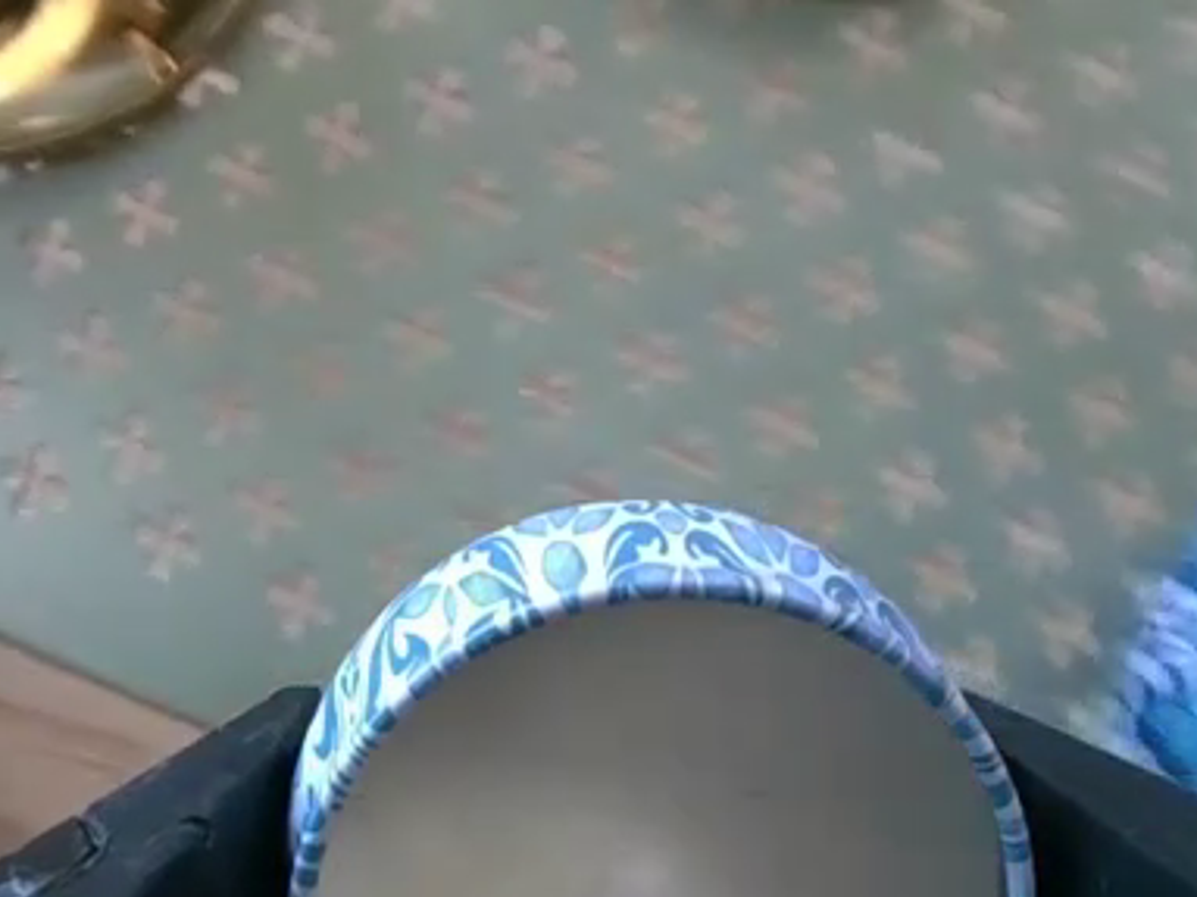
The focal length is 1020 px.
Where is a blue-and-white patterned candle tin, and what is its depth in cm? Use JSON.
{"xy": [661, 886], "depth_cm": 8.5}
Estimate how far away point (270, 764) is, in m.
0.086
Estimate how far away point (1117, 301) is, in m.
0.117
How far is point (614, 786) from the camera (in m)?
0.083
